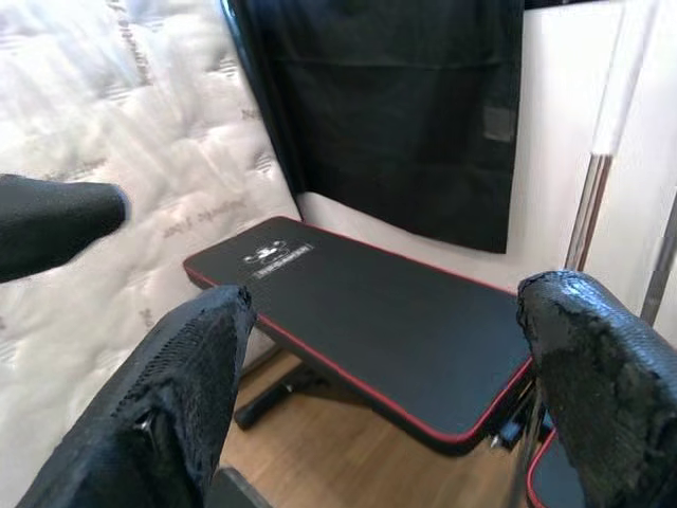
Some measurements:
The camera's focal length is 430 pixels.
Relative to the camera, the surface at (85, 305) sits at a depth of 88cm.
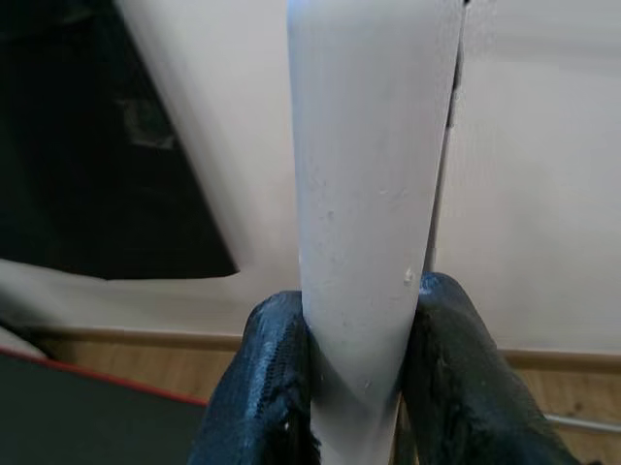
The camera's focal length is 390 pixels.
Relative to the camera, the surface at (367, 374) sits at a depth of 8cm.
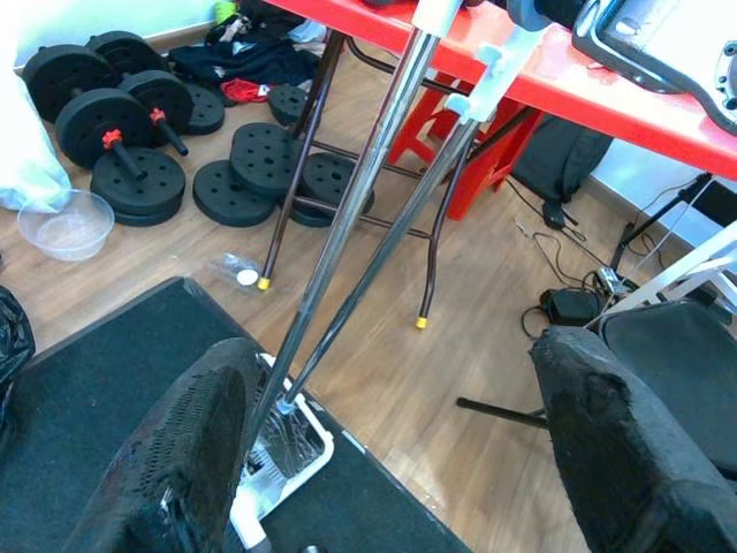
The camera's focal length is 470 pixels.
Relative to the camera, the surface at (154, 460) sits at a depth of 6cm.
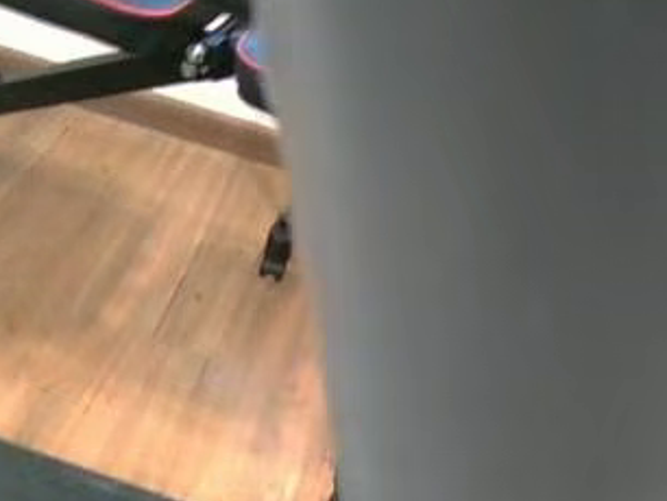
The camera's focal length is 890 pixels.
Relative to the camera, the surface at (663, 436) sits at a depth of 6cm.
